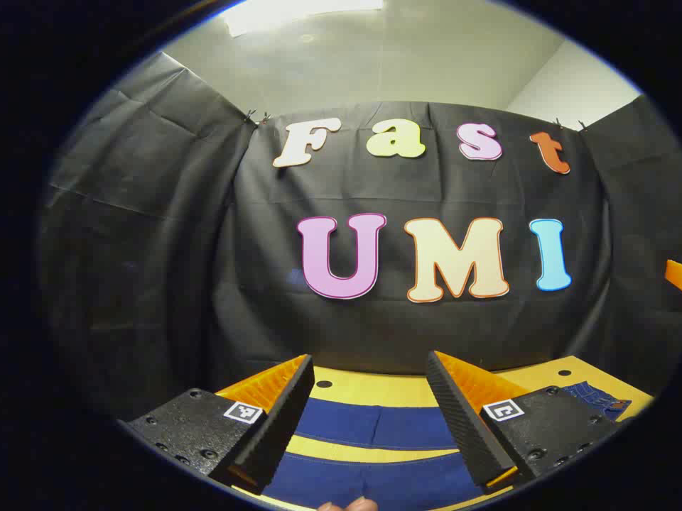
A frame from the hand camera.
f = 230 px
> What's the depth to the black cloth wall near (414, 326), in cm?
67.7 cm
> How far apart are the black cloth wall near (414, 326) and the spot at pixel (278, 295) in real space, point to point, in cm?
49.8 cm
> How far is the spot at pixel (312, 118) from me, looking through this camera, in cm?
89.7 cm
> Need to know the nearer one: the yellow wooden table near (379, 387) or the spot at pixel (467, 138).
the yellow wooden table near (379, 387)
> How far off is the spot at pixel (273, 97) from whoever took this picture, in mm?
1290 mm
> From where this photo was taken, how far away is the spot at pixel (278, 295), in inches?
31.9 in
